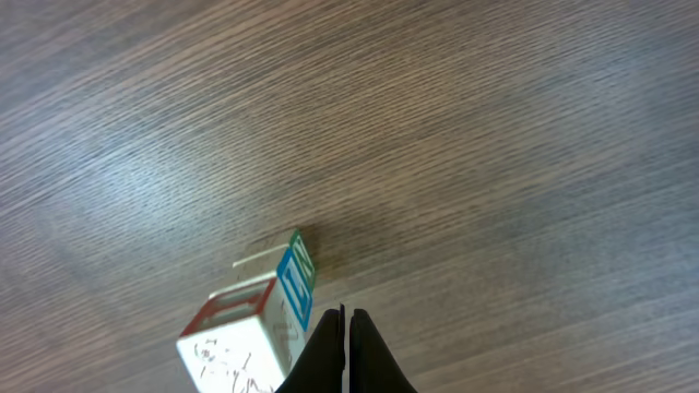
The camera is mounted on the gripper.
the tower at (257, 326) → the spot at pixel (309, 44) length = 0.138 m.
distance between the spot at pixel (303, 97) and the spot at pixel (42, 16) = 0.139 m.
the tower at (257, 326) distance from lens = 0.110 m.
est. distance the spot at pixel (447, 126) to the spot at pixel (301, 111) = 0.077 m.
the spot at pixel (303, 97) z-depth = 0.185 m.
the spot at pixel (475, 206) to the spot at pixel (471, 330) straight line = 0.075 m.
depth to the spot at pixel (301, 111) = 0.186 m.
